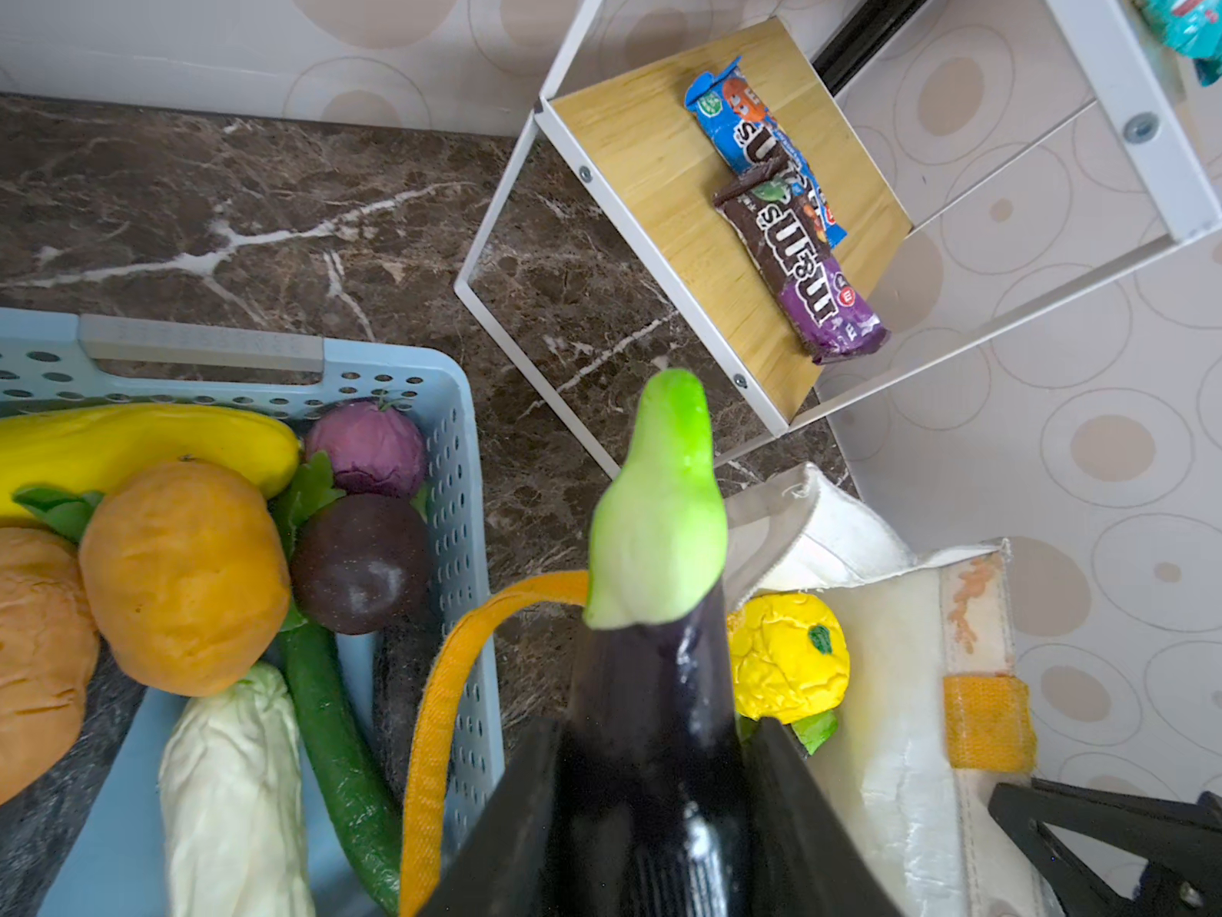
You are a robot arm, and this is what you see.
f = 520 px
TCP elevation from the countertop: 255 mm
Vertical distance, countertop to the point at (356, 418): 56 mm
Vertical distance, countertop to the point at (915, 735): 172 mm
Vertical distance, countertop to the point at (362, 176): 0 mm
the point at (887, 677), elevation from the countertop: 163 mm
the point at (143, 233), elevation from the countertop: 0 mm
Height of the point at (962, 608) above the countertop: 202 mm
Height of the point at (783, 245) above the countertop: 186 mm
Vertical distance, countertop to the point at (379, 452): 60 mm
